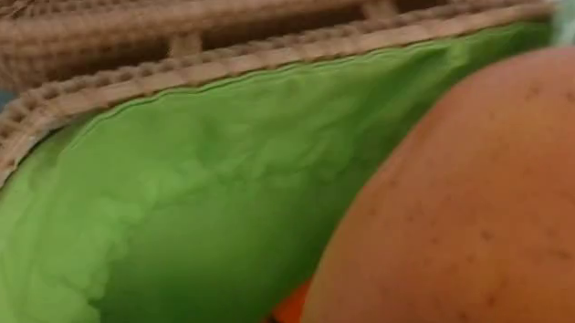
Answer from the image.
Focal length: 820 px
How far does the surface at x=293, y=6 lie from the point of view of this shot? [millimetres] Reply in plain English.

The distance between the lens and the surface at x=293, y=6 is 321 mm.

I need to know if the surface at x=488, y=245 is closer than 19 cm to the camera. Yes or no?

Yes

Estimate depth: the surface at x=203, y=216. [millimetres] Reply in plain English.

Looking through the camera, the surface at x=203, y=216 is about 354 mm away.

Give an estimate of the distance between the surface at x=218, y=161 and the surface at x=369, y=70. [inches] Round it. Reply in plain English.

The real-world distance between the surface at x=218, y=161 and the surface at x=369, y=70 is approximately 3 in.

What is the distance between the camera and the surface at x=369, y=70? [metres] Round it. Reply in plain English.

The surface at x=369, y=70 sits 0.31 m from the camera.

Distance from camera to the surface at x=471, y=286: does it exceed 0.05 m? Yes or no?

Yes

